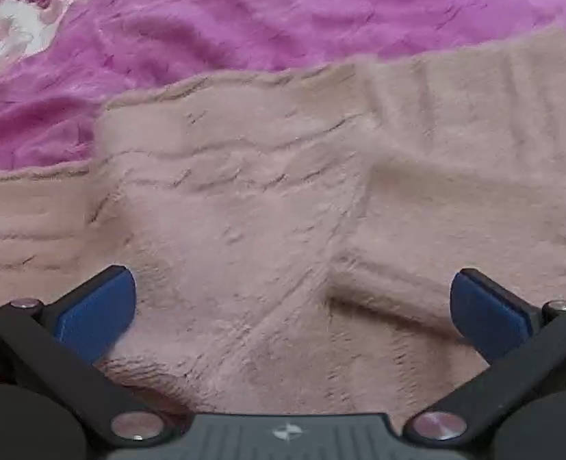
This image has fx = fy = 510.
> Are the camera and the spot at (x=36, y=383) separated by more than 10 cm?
No
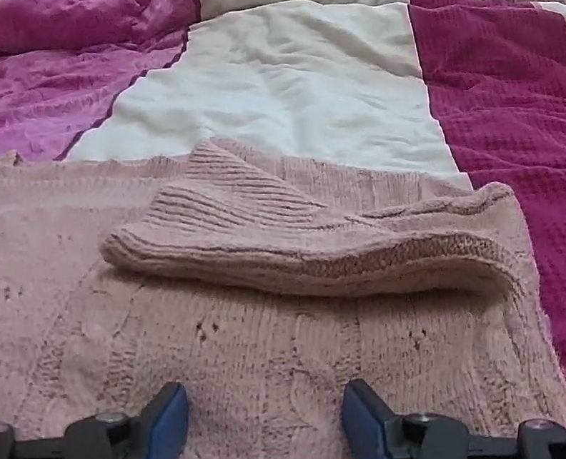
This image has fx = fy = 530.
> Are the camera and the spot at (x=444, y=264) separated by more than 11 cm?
Yes
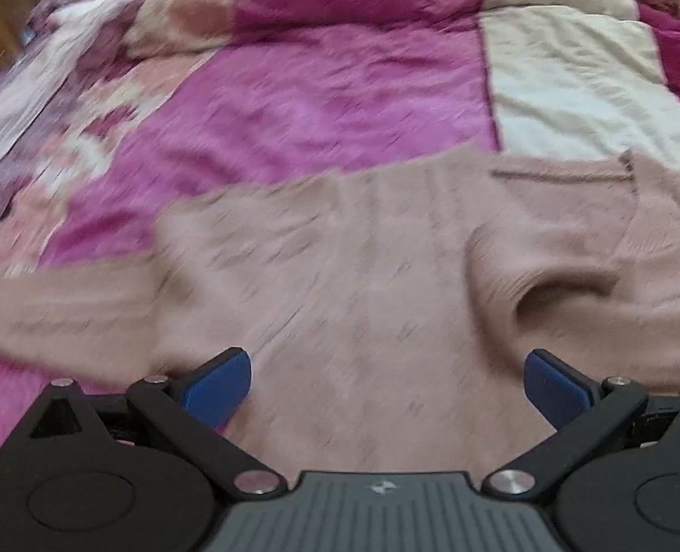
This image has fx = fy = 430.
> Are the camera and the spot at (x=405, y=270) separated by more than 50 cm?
No
